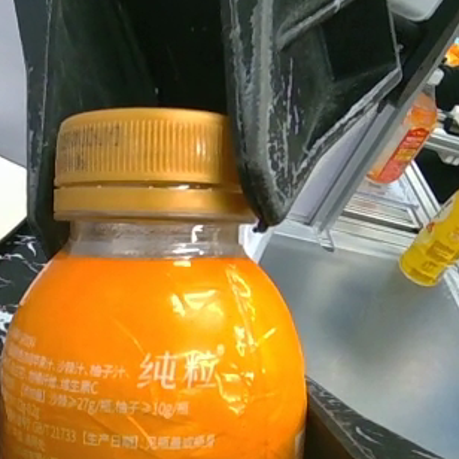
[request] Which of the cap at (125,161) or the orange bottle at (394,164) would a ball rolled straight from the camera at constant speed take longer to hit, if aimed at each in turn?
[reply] The orange bottle
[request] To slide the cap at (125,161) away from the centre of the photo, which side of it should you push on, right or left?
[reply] Right
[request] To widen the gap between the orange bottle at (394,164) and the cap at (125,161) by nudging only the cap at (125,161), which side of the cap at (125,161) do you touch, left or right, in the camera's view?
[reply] Right
